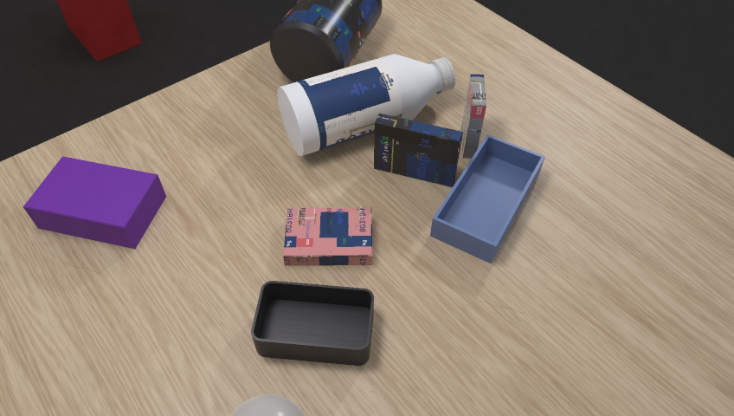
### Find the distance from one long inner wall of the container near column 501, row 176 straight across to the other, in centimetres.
5

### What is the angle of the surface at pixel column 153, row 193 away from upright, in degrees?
0

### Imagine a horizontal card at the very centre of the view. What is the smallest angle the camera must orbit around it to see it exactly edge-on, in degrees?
51

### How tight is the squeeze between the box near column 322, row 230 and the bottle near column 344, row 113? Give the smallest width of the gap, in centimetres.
5

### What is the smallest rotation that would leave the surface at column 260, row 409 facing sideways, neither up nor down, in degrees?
66

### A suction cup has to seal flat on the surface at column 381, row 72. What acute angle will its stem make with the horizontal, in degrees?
78

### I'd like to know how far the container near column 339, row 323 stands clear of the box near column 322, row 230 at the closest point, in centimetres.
3

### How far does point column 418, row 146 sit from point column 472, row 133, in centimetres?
5

